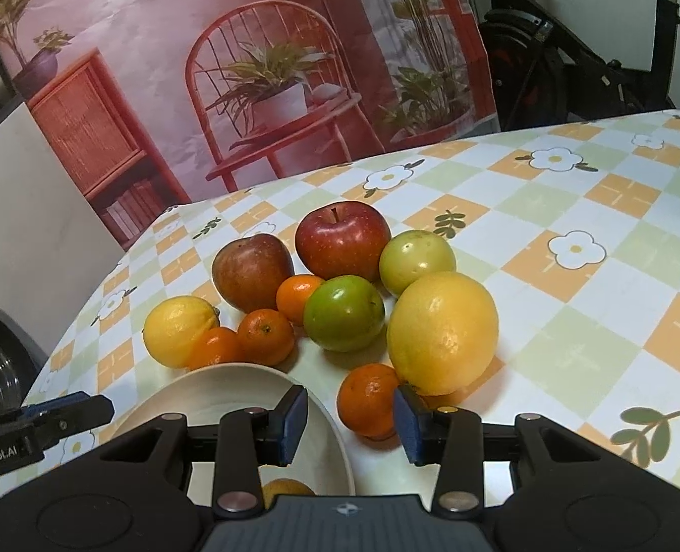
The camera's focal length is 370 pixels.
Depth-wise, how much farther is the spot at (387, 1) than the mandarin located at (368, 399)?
0.683 meters.
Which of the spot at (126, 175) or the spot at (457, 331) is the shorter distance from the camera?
The spot at (457, 331).
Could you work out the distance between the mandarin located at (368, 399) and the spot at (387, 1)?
1.085 meters.
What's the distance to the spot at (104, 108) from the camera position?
0.671 meters.
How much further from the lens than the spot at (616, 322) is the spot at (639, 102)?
0.537 meters.
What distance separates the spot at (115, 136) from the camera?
0.712 meters.
